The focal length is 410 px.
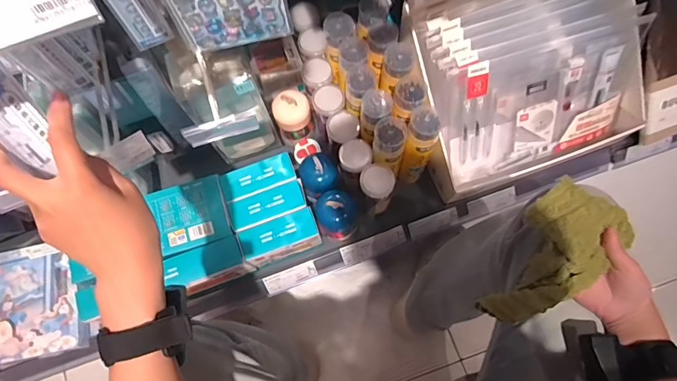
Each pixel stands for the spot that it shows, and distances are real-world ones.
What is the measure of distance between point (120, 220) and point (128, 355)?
99 millimetres

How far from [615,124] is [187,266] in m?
0.773

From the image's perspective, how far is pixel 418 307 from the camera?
29.51 inches

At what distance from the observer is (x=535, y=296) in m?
0.438

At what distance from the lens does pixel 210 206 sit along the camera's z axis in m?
0.670

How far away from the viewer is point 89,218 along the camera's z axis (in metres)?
0.287

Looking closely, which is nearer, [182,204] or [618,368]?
[618,368]

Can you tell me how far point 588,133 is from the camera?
2.452ft

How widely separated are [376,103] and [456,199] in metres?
0.233

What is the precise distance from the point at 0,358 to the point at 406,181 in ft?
2.365

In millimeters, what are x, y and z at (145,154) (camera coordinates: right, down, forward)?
(-202, -37, 433)

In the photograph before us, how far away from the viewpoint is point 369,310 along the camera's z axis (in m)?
0.880

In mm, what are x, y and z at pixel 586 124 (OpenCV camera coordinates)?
(437, -115, 737)

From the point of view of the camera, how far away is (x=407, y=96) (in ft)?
2.027

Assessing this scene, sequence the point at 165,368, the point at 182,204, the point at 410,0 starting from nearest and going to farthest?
the point at 165,368, the point at 410,0, the point at 182,204

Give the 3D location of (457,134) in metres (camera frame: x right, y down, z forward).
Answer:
(0.202, -0.095, 0.710)

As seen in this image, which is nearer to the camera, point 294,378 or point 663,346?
point 663,346

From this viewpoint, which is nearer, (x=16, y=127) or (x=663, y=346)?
(x=16, y=127)

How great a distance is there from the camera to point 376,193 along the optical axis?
639mm

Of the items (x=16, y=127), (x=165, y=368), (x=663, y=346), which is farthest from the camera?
(x=663, y=346)

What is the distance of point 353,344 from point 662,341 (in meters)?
0.558

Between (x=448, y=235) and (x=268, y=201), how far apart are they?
394 millimetres

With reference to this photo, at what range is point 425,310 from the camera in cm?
74.1
